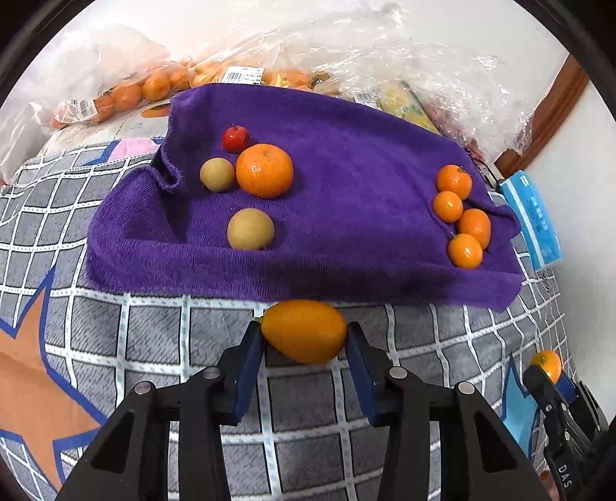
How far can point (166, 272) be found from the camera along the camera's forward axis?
0.349ft

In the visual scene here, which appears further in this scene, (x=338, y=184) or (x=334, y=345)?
(x=338, y=184)

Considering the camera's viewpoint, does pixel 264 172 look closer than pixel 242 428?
No

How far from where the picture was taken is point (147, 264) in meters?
0.100

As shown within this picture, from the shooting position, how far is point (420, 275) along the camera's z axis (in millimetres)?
131

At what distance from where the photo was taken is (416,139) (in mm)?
240

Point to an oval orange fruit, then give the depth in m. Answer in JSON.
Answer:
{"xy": [304, 332], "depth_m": 0.105}

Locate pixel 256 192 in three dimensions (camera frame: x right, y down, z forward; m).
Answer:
(-0.032, -0.051, 0.153)

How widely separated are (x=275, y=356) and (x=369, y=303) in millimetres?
67

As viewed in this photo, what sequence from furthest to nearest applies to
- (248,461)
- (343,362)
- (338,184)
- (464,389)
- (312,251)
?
1. (338,184)
2. (312,251)
3. (343,362)
4. (248,461)
5. (464,389)

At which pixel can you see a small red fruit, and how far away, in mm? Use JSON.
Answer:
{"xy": [235, 138], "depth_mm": 167}

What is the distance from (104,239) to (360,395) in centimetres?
14.2

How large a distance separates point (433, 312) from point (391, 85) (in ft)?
0.958

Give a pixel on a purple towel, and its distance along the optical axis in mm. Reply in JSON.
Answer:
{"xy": [347, 162], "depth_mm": 206}

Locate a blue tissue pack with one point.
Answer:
(533, 220)

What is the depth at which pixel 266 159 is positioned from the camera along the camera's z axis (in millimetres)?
144

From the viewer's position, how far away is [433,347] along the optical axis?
148 millimetres

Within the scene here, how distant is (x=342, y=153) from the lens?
0.211 meters

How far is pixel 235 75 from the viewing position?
0.690ft

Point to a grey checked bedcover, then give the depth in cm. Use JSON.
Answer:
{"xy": [116, 332], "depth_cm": 10.2}

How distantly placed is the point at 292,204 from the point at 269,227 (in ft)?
0.144

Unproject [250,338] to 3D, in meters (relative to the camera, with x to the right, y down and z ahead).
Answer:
(-0.024, 0.031, 0.100)
